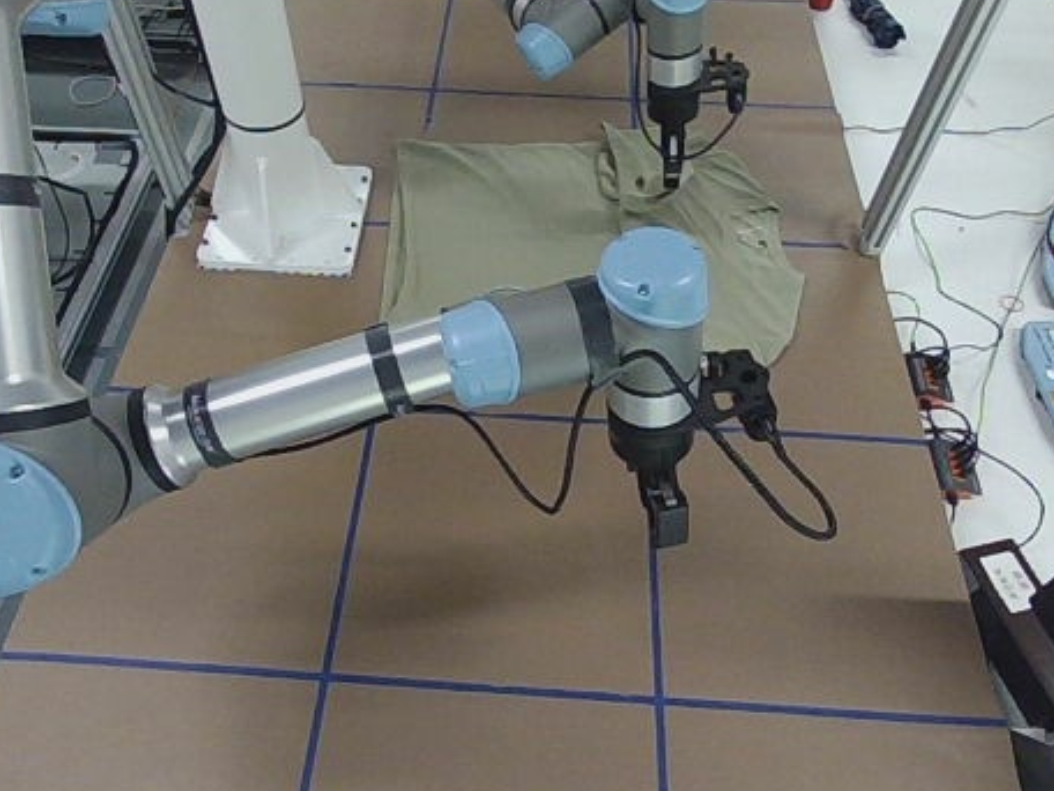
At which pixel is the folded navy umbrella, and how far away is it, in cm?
(872, 12), 203.3 cm
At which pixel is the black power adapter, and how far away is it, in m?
(1001, 579), 1.137 m
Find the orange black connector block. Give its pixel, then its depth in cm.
(928, 368), 138.1 cm
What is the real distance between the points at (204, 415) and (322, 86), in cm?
122.5
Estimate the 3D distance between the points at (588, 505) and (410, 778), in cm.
41.8
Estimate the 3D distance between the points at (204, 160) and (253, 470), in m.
0.584
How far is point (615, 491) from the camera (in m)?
1.177
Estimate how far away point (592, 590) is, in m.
1.089
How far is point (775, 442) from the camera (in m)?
0.684
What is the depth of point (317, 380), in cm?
72.2
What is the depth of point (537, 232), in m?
1.471
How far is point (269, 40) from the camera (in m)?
1.172
